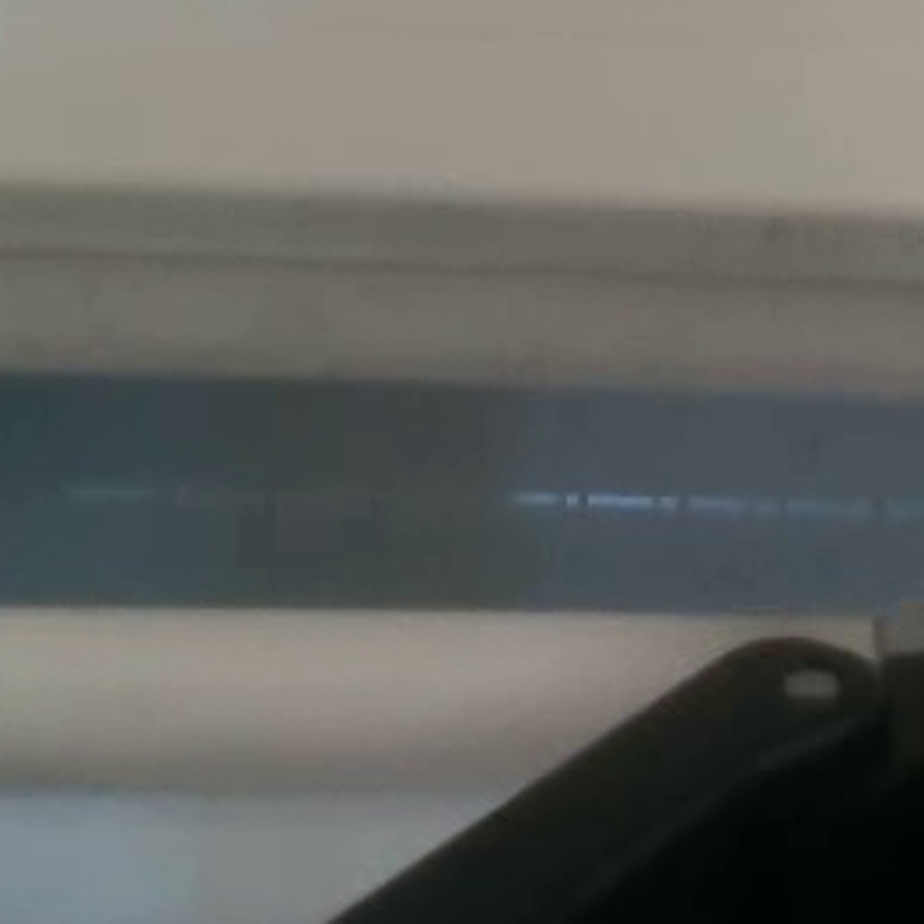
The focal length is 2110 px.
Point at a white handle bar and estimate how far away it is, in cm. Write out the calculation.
Position in the image: (85, 694)
Endpoints: (211, 790), (213, 615)
Size in pixels = sqrt((213 - 211)^2 + (790 - 615)^2) = 175 px
Actual size: about 1.7 cm
Distance = focal length * actual size / size in pixels = 2110 * 1.7 / 175 = 20.5 cm
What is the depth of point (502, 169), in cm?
22.3
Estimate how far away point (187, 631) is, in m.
0.213
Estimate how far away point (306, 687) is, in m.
0.211
